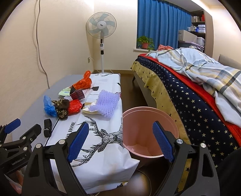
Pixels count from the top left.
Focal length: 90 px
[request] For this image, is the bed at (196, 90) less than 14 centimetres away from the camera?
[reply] no
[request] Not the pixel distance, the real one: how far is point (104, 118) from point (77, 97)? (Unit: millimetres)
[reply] Going straight from point (104, 118) to point (77, 97) covers 152 millimetres.
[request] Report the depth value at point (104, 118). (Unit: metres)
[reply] In camera coordinates, point (104, 118) has a depth of 0.309 metres.
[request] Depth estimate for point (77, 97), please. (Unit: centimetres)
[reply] The camera is separated from point (77, 97) by 36.0 centimetres.
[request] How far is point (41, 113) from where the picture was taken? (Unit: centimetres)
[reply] From where the picture was taken, point (41, 113) is about 29.9 centimetres away.
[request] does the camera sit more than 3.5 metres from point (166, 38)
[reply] no
